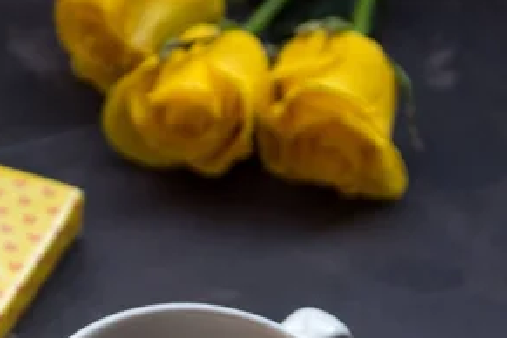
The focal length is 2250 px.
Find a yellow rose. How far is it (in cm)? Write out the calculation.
Location: (333, 115)
Opposite edges: (305, 32), (359, 196)
Apparent size = sqrt((359 - 305)**2 + (196 - 32)**2) = 173 px
Real size ~ 6.0 cm
Distance from the camera = focal length * real size / apparent size = 2250 * 6.0 / 173 = 78.0 cm
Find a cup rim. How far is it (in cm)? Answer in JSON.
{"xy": [187, 309], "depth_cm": 65.3}
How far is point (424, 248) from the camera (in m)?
0.778
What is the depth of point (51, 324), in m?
0.733
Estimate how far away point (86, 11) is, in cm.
81.8
